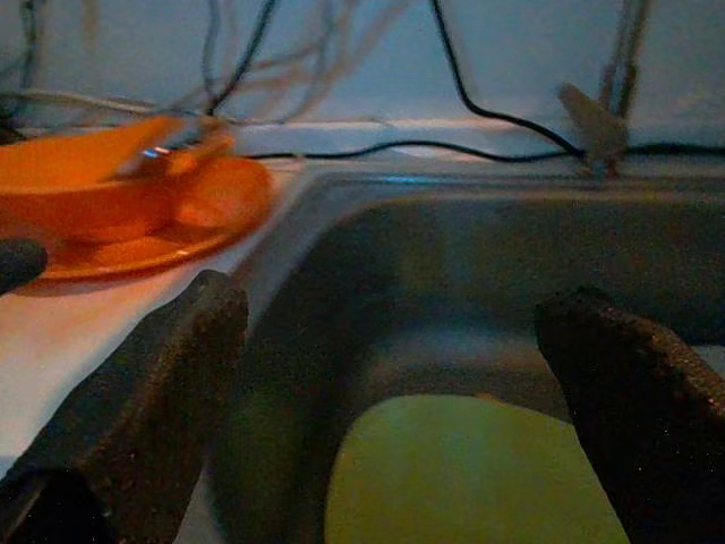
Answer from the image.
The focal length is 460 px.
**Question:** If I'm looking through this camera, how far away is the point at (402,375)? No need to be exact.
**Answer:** about 421mm

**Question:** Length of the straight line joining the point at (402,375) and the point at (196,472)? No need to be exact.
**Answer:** about 360mm

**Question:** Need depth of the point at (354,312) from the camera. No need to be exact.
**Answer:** about 388mm

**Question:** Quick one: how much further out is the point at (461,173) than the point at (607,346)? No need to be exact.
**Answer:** about 353mm

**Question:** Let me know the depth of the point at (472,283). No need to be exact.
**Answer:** about 428mm

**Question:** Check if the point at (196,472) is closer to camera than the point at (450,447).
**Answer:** yep

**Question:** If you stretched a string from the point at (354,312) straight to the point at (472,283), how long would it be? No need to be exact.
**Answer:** about 120mm

